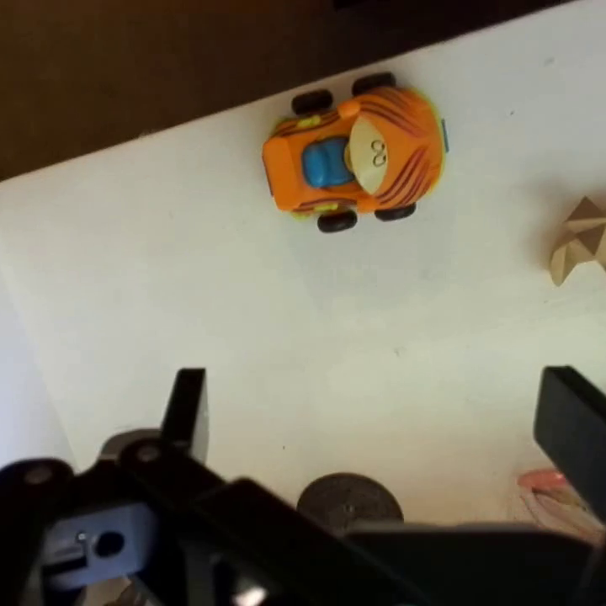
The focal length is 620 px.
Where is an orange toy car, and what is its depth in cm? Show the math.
Location: (354, 154)
Opposite edges: (268, 179), (444, 130)
Size in pixels = sqrt((444 - 268)**2 + (179 - 130)**2) = 183 px
Actual size ~ 12.0 cm
Distance from the camera = focal length * actual size / size in pixels = 620 * 12.0 / 183 = 40.7 cm
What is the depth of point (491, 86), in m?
0.41
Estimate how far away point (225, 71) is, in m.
1.17
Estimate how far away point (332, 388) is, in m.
0.51
